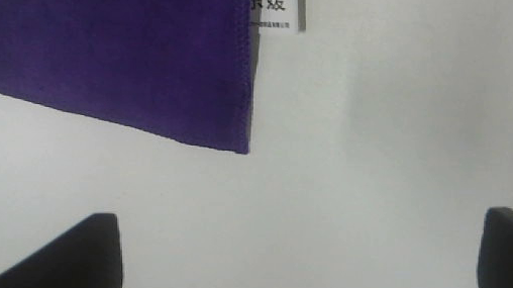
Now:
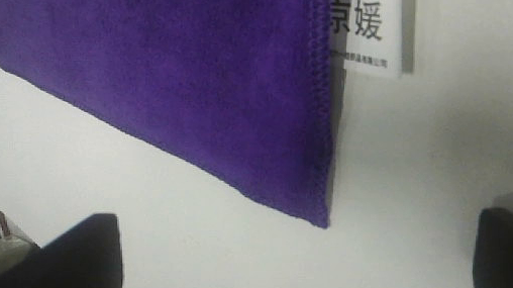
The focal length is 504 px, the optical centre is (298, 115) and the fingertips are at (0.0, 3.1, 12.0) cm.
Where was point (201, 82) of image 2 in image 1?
[142, 56]
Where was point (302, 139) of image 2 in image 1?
[228, 88]
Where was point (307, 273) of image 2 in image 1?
[231, 196]
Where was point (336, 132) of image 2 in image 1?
[254, 81]
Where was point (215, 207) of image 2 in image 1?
[153, 161]
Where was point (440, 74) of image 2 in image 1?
[323, 30]
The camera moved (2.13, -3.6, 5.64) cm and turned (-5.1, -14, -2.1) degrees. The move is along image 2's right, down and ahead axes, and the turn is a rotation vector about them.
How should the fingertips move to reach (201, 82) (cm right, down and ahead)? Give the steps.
Same point in image 1: (142, 56)
Lens distortion: small
Without the rotation = (142, 56) rotated by (5.1, 14, 2.1) degrees = (272, 10)
Parallax in y = 10 - 82 = -72 px
Pixels from centre = 10 - 115 = -105 px
Depth = (focal length * move down - pixels from centre * move ahead) / parallax = (504 * (-3.6) - (-105) * 5.64) / (-72) = (-1814.4 - (-592.2)) / (-72) = -1222.2 / (-72) = 17.0 cm
Right of the camera = (x - centre x) * depth / focal length = (201 - 298) * 17.0 / 504 = -3.3 cm
Down from the camera = (y - centre y) * depth / focal length = (82 - 115) * 17.0 / 504 = -1.1 cm
From the fingertips = (right, down, depth) - fingertips = (-3.3, -1.1, 17.0) - (0.0, 3.1, 12.0) = (-3.3, -4.2, 5.0) cm
Between the fingers? no
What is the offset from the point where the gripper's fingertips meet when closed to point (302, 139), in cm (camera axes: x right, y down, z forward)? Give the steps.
Same point in image 1: (228, 88)
Lens distortion: small
Without the rotation = (228, 88) rotated by (5.1, 14, 2.1) degrees = (354, 42)
Parallax in y = 42 - 139 = -97 px
Pixels from centre = 42 - 115 = -73 px
Depth = (focal length * move down - pixels from centre * move ahead) / parallax = (504 * (-3.6) - (-73) * 5.64) / (-97) = (-1814.4 - (-411.72)) / (-97) = -1402.68 / (-97) = 14.5 cm
Right of the camera = (x - centre x) * depth / focal length = (302 - 298) * 14.5 / 504 = 0.1 cm
Down from the camera = (y - centre y) * depth / focal length = (139 - 115) * 14.5 / 504 = 0.7 cm
From the fingertips = (right, down, depth) - fingertips = (0.1, 0.7, 14.5) - (0.0, 3.1, 12.0) = (0.1, -2.4, 2.5) cm
Between the fingers? no
